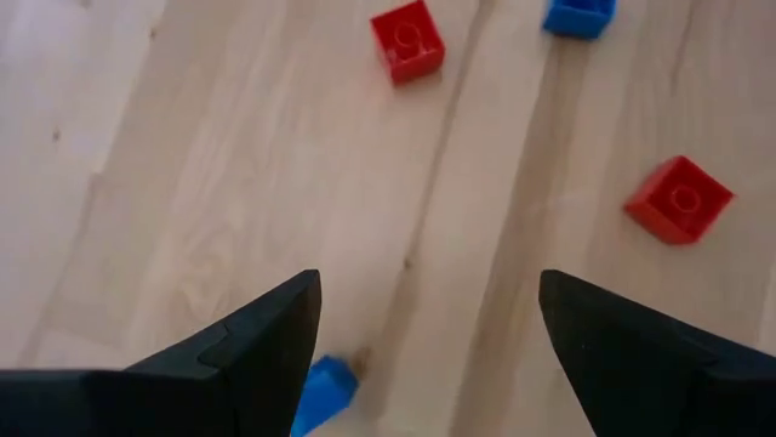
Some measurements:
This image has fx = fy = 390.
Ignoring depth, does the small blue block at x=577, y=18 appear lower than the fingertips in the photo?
no
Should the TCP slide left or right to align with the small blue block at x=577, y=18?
right
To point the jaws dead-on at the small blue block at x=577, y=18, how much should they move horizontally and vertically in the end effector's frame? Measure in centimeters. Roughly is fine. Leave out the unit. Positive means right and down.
[9, -9]
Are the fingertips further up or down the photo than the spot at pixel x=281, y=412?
up
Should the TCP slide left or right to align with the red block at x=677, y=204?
right
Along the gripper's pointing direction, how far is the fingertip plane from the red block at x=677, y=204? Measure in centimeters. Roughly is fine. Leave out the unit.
9
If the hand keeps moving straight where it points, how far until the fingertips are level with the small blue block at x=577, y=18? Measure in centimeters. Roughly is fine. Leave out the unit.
14
